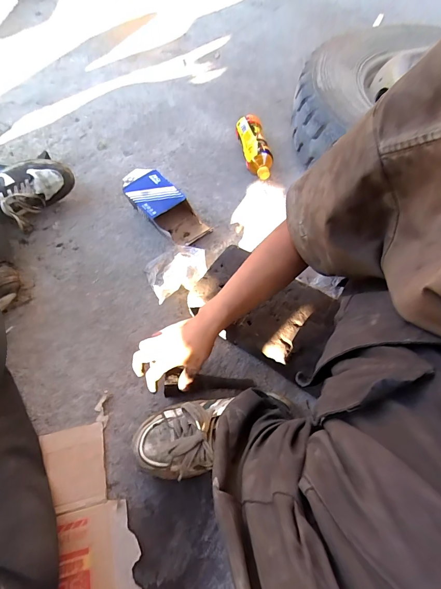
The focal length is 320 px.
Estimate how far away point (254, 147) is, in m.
0.799
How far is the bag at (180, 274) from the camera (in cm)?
68.0
